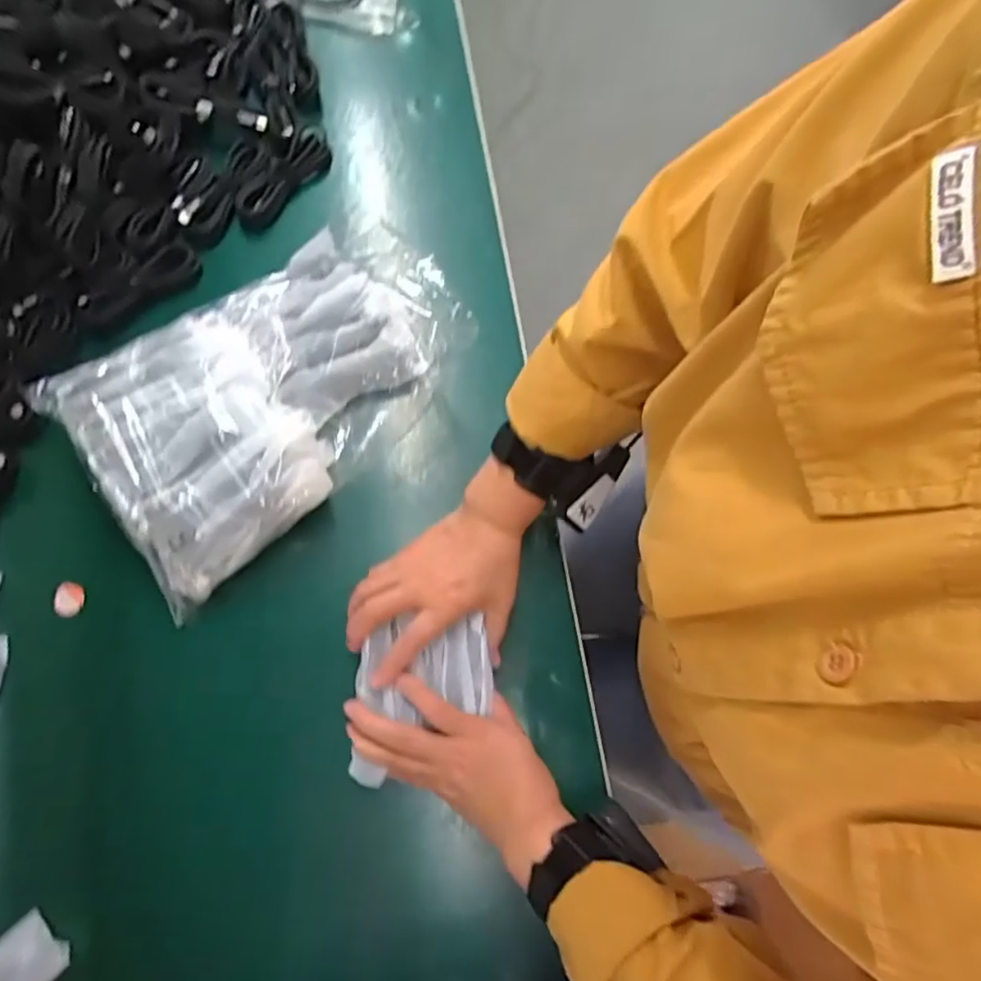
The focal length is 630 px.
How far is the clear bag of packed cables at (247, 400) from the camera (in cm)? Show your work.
Opposite edges: (107, 505), (446, 284)
Actual size ~ 33.1 cm
Size in the image = sqrt((446 - 107)**2 + (505 - 284)**2) = 405 px
Distance from the camera = focal length * actual size / size in the image = 630 * 33.1 / 405 = 51.5 cm
